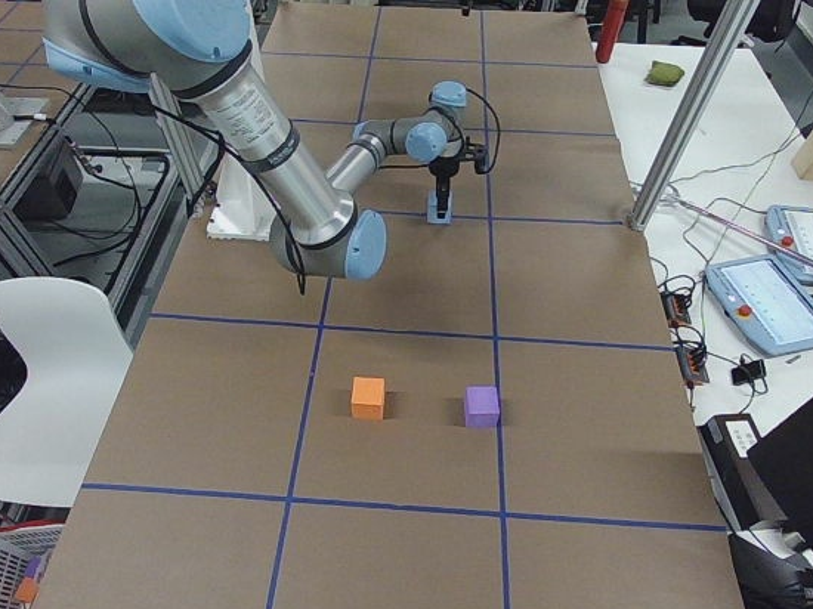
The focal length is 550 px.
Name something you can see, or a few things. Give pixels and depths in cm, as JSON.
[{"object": "aluminium frame post", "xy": [732, 22], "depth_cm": 101.4}, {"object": "orange circuit board", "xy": [692, 359], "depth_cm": 127.7}, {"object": "white plastic basket", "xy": [5, 566], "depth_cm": 165.7}, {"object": "red cylinder", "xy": [612, 22], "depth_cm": 201.2}, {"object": "green bean bag", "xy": [665, 74], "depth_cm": 201.5}]
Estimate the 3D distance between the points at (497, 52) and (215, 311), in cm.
143.3
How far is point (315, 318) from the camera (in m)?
1.262
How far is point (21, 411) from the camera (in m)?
1.560
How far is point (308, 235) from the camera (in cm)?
86.2
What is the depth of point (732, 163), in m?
1.767
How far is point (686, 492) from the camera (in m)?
1.027
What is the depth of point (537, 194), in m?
1.516
